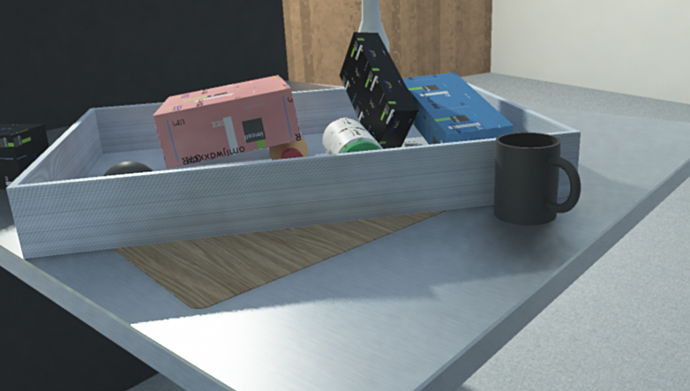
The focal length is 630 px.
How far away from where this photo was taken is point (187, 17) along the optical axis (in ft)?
4.509

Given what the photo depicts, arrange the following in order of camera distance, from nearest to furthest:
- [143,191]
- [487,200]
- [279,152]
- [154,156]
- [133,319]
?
[133,319] → [143,191] → [487,200] → [279,152] → [154,156]

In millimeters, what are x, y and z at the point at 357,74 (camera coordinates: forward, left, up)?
(875, -18, 169)

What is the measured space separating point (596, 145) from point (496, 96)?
16.4 centimetres

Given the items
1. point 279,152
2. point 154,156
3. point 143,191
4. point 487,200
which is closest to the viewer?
point 143,191

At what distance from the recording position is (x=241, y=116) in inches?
28.52

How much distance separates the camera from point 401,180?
0.675 meters

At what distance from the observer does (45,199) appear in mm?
615

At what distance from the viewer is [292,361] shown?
44.1cm

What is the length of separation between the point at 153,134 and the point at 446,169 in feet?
1.735

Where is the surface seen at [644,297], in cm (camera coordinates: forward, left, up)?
(171.1, -82.0, -28.0)

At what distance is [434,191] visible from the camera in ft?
2.254

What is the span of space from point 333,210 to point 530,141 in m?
0.227

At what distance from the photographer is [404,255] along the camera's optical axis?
0.594m

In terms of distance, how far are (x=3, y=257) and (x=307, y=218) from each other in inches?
12.82

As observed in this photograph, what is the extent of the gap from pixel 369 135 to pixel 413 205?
13.5cm

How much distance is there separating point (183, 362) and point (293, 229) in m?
0.238

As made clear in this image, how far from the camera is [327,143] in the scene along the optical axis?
826 millimetres

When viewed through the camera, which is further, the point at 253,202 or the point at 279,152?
the point at 279,152

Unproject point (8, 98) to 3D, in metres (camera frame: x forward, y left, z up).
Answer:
(1.134, 0.610, 0.176)

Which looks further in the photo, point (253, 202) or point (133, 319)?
point (253, 202)

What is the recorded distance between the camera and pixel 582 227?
635 mm

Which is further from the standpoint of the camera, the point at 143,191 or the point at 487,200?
the point at 487,200
